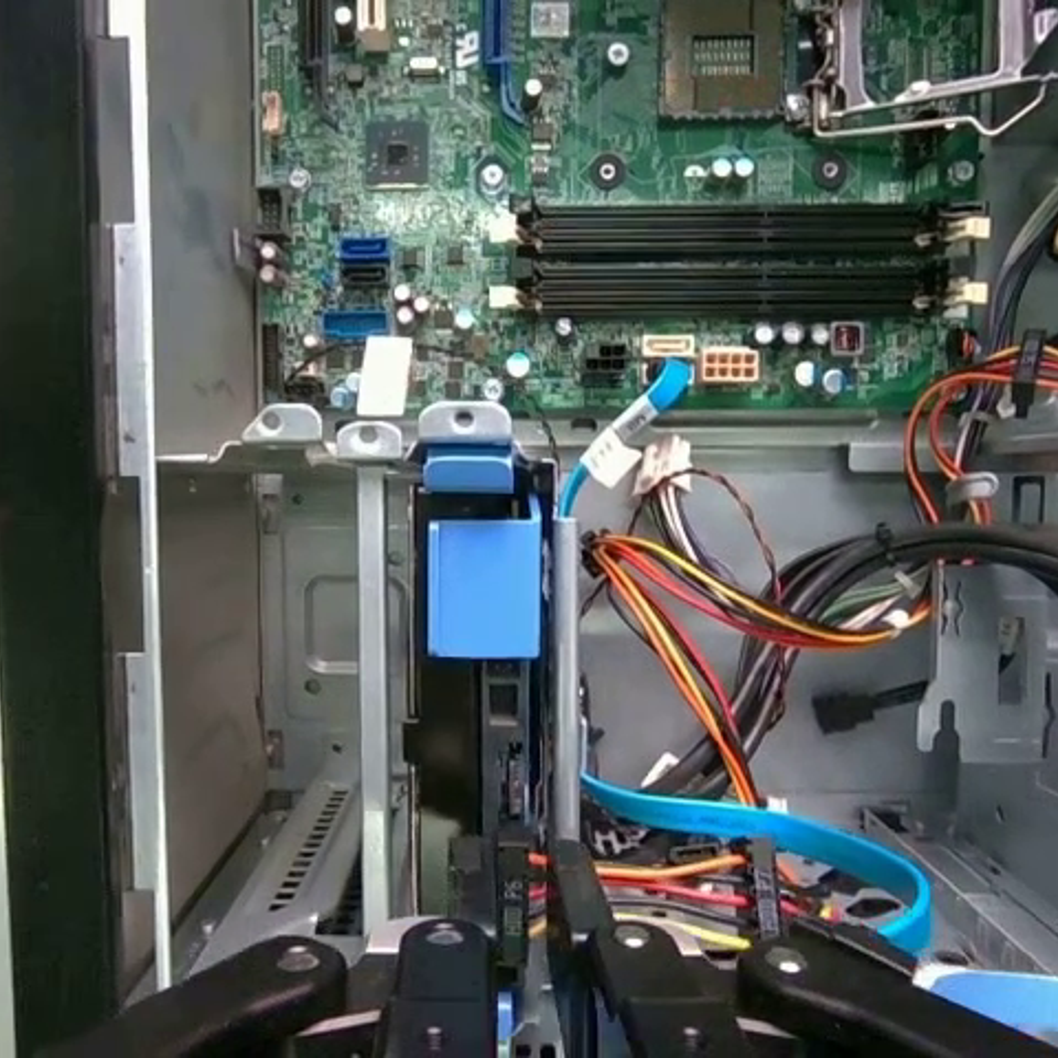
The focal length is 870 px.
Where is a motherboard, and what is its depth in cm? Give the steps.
Location: (563, 192)
Endpoints: (258, 207), (975, 207)
Size in the image = 975 - 258 = 717 px
True size ≈ 23.6 cm
Distance from the camera = focal length × true size / size in the image = 870 × 23.6 / 717 = 28.6 cm
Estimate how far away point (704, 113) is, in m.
0.289
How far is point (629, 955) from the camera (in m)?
0.105
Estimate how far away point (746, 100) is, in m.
0.289
